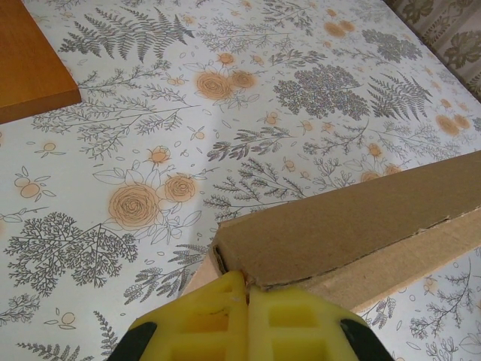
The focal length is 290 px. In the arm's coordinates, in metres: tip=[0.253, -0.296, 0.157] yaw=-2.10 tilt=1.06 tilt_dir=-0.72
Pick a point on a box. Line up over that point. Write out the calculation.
Box: at (353, 226)
Spot straight below the gripper: (186, 333)
Error right in the picture ≈ 0.047 m
Error up in the picture ≈ 0.028 m
Picture right, in the arm's axes = (cos(yaw), sin(yaw)) = (cos(-2.10), sin(-2.10)) = (-0.505, -0.863)
Picture up, in the arm's axes = (-sin(yaw), cos(yaw)) = (0.863, -0.505)
Move = error right × picture right + error up × picture up = 0.047 × (-0.505, -0.863) + 0.028 × (0.863, -0.505) = (0.000, -0.055) m
New position = tip + move = (0.253, -0.296) + (0.000, -0.055) = (0.253, -0.351) m
Distance to move = √(0.000² + (-0.055)²) = 0.055 m
Lined up before moving (within 0.02 m)? 0.055 ≥ 0.02, so no
